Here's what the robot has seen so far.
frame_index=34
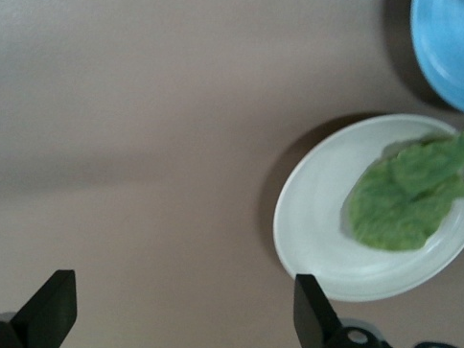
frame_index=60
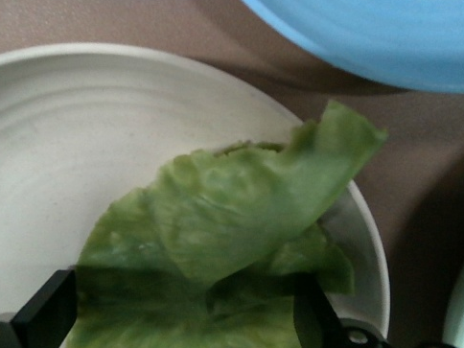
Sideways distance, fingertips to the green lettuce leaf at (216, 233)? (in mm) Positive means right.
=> 13
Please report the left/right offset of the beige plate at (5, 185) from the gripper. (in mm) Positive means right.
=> -64
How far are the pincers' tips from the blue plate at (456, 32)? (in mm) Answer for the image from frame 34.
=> 297
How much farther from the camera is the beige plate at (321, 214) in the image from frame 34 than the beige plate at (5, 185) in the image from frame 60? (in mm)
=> 225
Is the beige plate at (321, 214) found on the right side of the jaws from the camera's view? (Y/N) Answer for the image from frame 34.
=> Y
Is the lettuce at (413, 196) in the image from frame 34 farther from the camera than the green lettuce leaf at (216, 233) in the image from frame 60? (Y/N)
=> Y
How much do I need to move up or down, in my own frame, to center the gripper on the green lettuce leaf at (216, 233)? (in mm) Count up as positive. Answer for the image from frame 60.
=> 38
